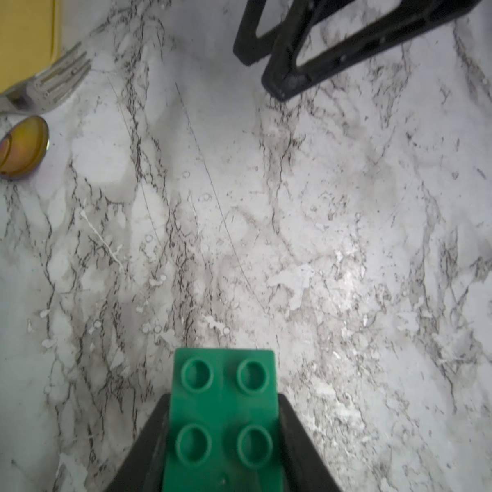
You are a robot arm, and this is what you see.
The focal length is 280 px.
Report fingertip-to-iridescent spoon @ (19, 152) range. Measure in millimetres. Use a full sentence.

The iridescent spoon @ (19, 152) sits 191 mm from the gripper's fingertips.

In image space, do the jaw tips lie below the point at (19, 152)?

Yes.

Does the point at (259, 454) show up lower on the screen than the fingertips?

Yes.

